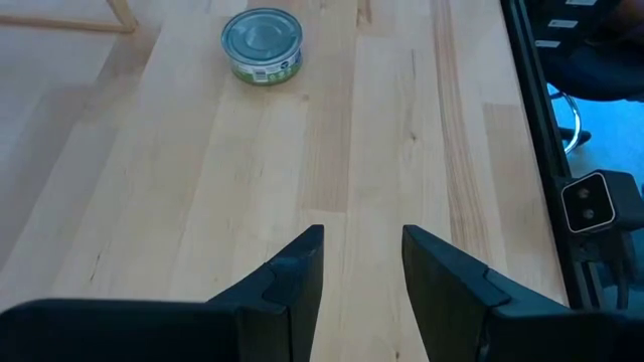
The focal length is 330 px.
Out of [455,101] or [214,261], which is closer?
[214,261]

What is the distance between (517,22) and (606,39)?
499mm

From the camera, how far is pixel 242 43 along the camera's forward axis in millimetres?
333

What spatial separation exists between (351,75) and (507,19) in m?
0.227

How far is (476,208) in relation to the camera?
0.981ft

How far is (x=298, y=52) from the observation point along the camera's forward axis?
13.55 inches

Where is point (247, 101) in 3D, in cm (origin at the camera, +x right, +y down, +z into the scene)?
(-8.2, -8.8, 34.3)

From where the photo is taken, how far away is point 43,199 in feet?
0.953

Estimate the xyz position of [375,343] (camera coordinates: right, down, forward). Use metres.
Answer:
(0.039, 0.122, 0.249)

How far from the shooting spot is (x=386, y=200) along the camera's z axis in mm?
299

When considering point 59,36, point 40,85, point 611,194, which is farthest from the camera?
point 59,36

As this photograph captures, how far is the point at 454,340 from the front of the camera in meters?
0.069

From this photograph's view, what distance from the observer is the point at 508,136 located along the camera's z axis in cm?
33.4

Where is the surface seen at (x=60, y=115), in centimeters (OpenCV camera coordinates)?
(-26.9, -7.1, 32.9)

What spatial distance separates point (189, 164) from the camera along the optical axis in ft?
1.016

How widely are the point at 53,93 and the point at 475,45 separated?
1.556ft

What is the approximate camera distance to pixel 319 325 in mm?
253

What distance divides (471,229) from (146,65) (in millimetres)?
378

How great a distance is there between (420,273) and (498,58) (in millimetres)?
384

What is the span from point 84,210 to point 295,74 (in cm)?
24.3

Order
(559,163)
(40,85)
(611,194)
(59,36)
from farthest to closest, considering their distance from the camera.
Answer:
(59,36)
(40,85)
(559,163)
(611,194)

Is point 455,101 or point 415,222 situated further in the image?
point 455,101

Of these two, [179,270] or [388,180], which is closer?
[179,270]
